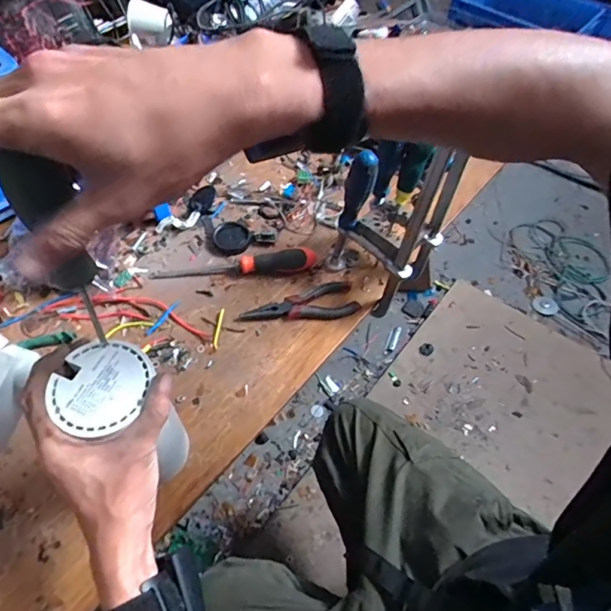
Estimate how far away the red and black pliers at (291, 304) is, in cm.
60.9
